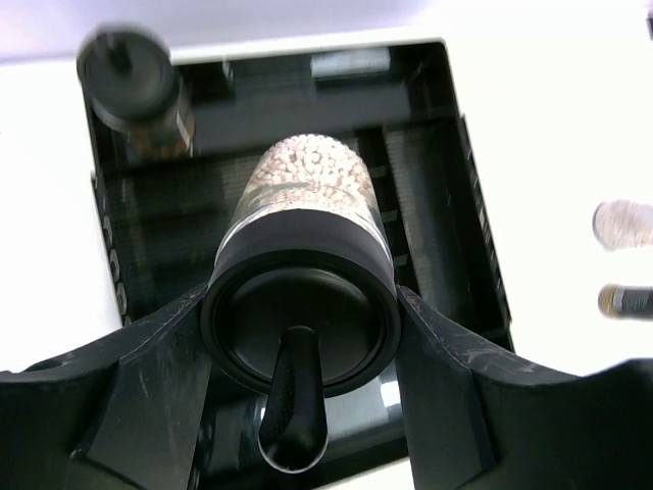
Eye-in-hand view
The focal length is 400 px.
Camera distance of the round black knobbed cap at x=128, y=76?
The estimated depth of the round black knobbed cap at x=128, y=76 from the camera is 264 mm.
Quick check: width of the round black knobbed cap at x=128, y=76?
Width-wise, the round black knobbed cap at x=128, y=76 comes in at 58 mm.
